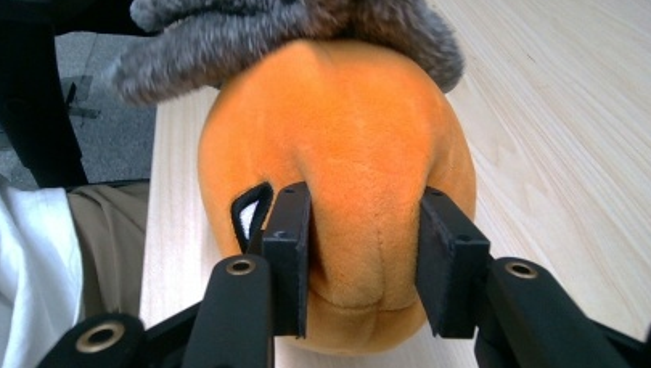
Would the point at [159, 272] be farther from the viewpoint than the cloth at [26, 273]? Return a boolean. false
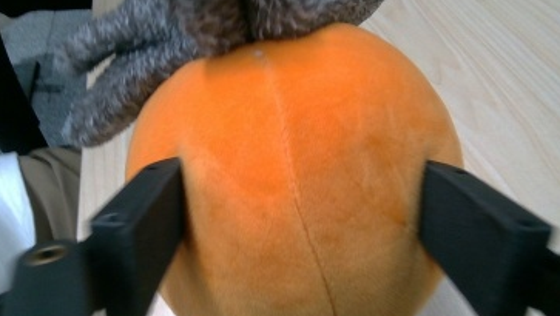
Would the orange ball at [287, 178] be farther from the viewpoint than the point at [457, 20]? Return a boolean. false
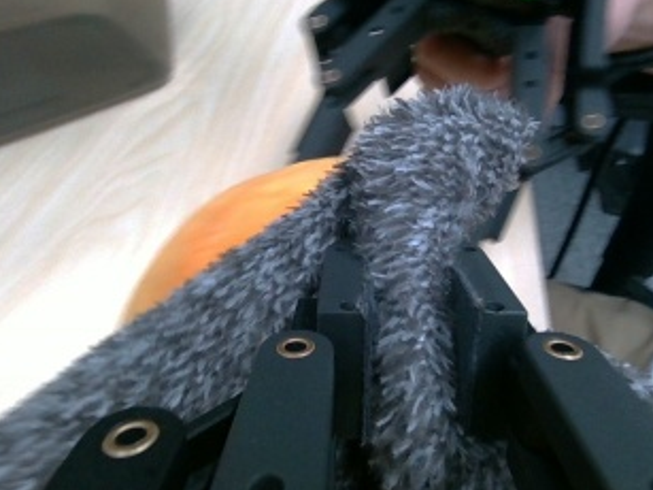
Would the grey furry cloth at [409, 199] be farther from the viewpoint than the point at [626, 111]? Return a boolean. false
